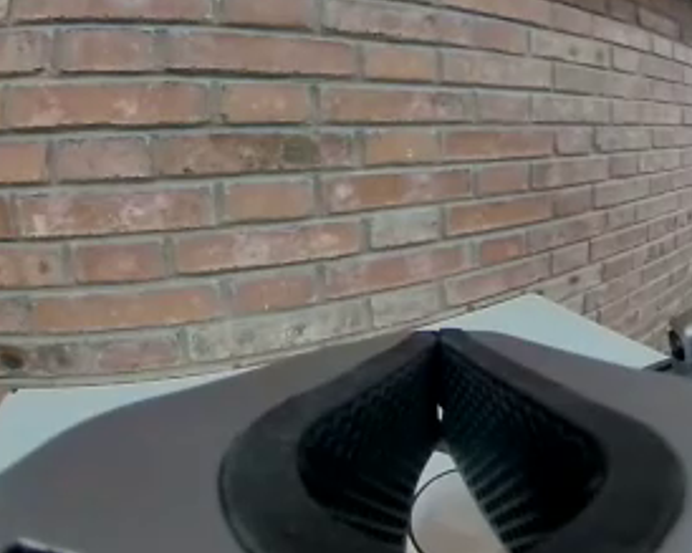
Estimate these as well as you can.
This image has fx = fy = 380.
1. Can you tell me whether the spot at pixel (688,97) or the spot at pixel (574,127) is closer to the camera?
The spot at pixel (574,127).
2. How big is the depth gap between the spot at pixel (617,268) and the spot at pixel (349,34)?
About 32 cm.
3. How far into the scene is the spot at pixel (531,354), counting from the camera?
About 9 cm.
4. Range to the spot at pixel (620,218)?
About 69 cm.
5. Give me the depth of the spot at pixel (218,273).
About 48 cm.
